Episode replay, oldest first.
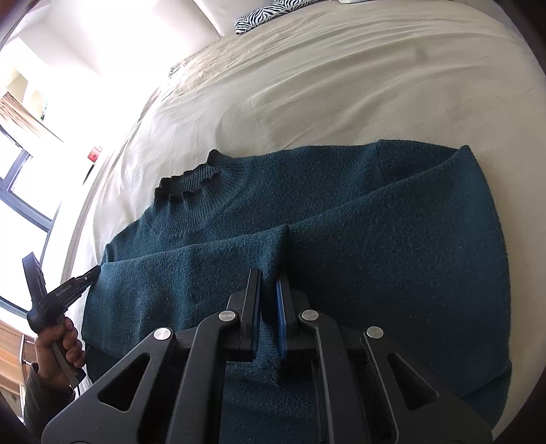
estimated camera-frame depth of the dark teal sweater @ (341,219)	13.5 cm
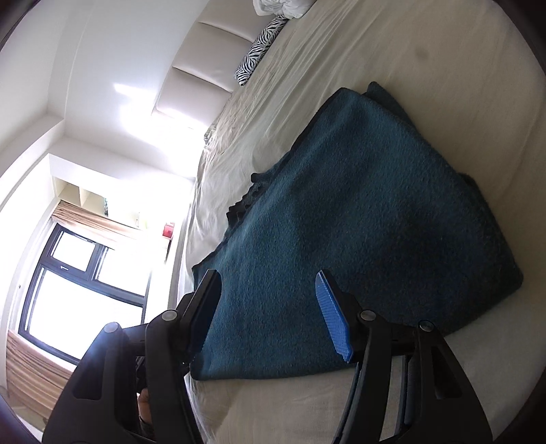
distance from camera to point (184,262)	73.7 cm
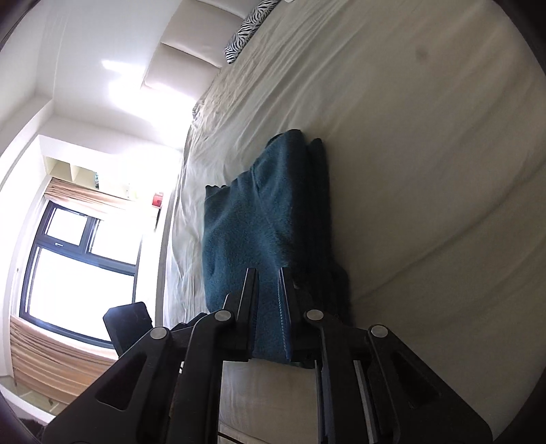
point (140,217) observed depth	233.4 cm
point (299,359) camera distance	6.4 cm
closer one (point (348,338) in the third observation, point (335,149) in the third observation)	Point (348,338) in the third observation
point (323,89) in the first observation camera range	22.2 cm
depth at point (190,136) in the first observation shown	33.5 cm
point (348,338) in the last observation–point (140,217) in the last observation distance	282.3 cm
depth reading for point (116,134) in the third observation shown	176.9 cm
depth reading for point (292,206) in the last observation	16.7 cm
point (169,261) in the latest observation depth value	73.7 cm
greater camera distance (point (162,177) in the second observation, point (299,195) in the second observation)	Point (162,177) in the second observation
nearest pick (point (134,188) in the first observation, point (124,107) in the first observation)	Point (134,188) in the first observation
